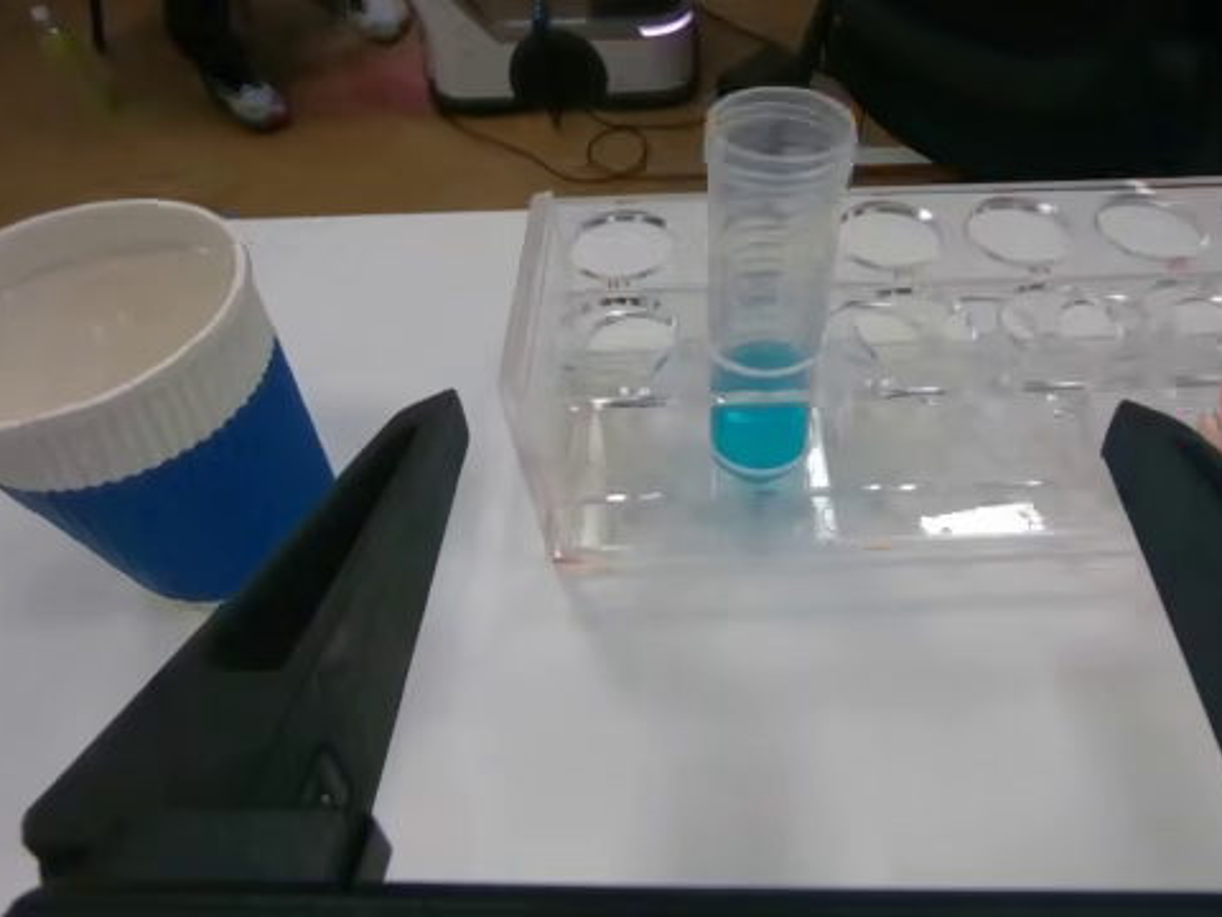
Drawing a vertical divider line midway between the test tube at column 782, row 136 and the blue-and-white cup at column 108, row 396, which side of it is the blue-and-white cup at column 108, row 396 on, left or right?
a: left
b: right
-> a
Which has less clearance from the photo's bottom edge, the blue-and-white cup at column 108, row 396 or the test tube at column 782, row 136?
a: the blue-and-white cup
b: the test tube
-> a
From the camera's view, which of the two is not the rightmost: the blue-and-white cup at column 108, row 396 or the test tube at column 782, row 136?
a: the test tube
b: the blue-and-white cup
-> b
